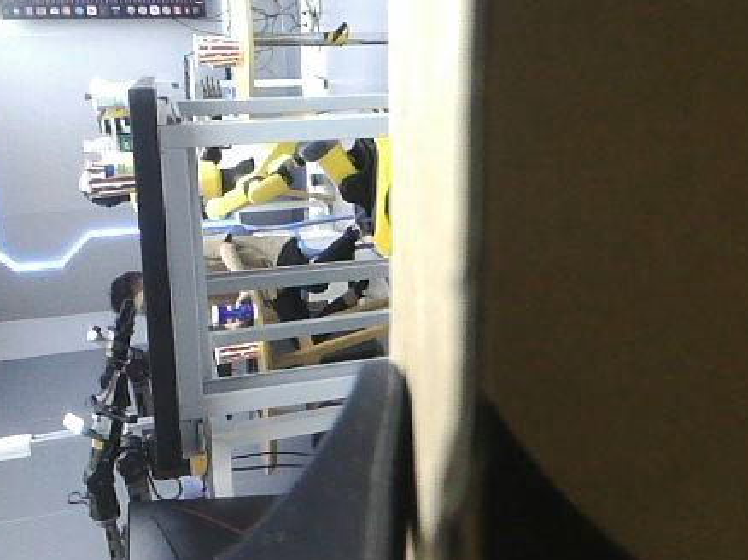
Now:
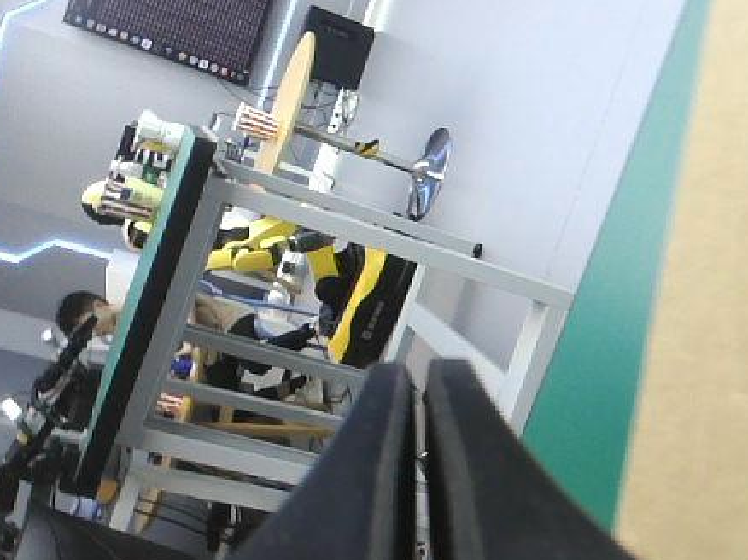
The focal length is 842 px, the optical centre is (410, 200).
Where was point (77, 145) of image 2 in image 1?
[72, 136]
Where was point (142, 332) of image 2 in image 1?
[160, 309]
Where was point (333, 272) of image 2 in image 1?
[351, 170]
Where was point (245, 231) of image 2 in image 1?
[250, 163]
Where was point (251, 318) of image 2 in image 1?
[293, 243]
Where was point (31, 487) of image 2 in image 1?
[127, 486]
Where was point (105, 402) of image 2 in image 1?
[152, 389]
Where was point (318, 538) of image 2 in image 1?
on the gripper
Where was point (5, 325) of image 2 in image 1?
[76, 326]
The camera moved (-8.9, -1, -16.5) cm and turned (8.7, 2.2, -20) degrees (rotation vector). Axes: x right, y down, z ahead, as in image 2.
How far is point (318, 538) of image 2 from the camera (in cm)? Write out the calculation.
In image 1: it moves with the camera, so can't triangulate
Estimated depth ≈ 7.4 cm
